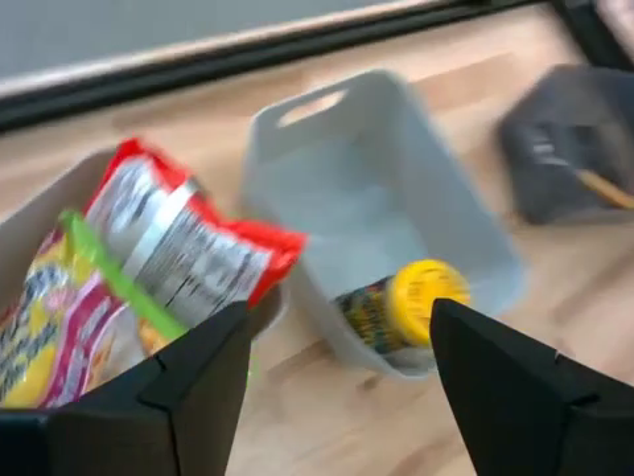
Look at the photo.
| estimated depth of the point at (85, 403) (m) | 0.058 |
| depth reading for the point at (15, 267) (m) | 0.227 |
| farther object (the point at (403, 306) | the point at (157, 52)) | point at (157, 52) |
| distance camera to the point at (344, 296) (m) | 0.316 |
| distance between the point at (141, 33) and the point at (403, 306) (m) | 0.318 |
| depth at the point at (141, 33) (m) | 0.363 |
